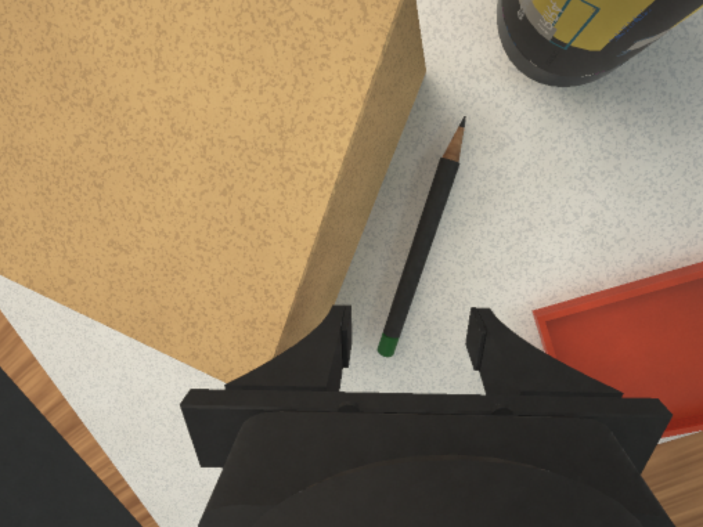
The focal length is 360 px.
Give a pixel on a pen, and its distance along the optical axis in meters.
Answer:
[422,242], 0.175 meters

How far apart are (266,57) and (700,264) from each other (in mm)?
197

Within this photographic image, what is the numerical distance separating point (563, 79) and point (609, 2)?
0.201 feet

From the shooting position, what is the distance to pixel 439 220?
0.174 m

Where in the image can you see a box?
[172,134]

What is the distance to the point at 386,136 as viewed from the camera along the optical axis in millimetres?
148

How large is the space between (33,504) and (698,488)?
1960mm

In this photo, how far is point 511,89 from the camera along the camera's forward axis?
162 mm

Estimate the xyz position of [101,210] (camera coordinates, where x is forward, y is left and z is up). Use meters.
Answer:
(0.134, 0.085, 0.018)

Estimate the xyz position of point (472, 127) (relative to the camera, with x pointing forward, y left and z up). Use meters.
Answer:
(0.169, -0.058, 0.064)

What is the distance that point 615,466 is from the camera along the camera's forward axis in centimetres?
5.9

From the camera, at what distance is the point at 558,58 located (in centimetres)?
13.0

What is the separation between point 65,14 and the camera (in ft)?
0.403

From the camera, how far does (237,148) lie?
0.384 feet

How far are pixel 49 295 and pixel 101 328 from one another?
0.115 metres

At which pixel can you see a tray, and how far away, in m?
(689,340), 0.157 m

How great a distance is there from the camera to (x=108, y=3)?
0.389ft

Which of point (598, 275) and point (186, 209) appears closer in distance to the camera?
point (186, 209)
